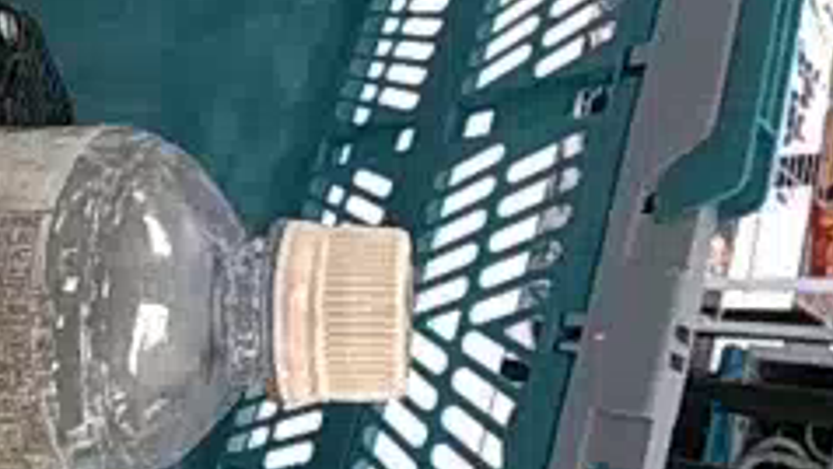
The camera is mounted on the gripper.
Operator: Which side of the beige cap at [344, 313] is the bottle at [145, 313] on in the image, left or right?
Robot: Left.
Operator: Is the width of the beige cap at [344, 313] under 40 mm? (Y/N)
Robot: Y.
